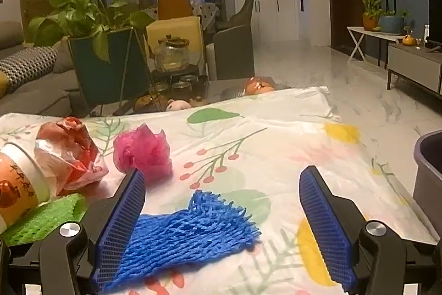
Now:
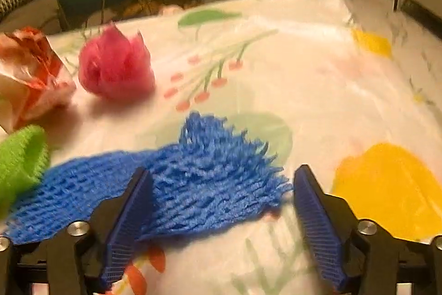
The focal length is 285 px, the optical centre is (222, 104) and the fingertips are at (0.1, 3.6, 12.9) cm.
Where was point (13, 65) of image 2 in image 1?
[61, 147]
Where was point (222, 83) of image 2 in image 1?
[223, 170]
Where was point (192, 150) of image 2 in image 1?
[197, 214]
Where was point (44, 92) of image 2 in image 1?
[84, 173]
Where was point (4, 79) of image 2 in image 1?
[53, 158]
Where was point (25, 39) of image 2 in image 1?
[71, 129]
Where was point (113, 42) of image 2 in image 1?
[144, 137]
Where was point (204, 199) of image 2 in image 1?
[205, 242]
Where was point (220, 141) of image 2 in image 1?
[216, 208]
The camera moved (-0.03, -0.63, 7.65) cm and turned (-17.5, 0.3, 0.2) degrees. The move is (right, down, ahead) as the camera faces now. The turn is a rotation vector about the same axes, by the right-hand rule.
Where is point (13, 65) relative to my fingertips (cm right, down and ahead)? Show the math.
In image 1: (61, 147)
Lens distortion: too large to triangulate
Depth ≈ 15.8 cm
Right of the camera ≈ -14.6 cm
Down from the camera ≈ -2.8 cm
Offset = (right, down, depth) - fingertips = (-14.6, -2.8, 15.8) - (0.1, 3.6, 12.9) = (-14.7, -6.4, 2.9) cm
If I closed now, would that point be between the fingertips? no
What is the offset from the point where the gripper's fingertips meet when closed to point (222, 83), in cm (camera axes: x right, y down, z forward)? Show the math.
In image 1: (223, 170)
Lens distortion: small
With the camera's turn undone = (223, 170) rotated by (17.5, -0.3, -0.2) degrees = (222, 82)
Parallax in y = 82 - 83 = -1 px, too small to triangulate
Depth ≈ 19.9 cm
Right of the camera = (x - centre x) * depth / focal length = (222 - 222) * 19.9 / 285 = 0.0 cm
Down from the camera = (y - centre y) * depth / focal length = (83 - 104) * 19.9 / 285 = -1.5 cm
Offset = (right, down, depth) - fingertips = (0.0, -1.5, 19.9) - (0.1, 3.6, 12.9) = (-0.1, -5.1, 7.0) cm
If I closed now, would that point be between the fingertips? no
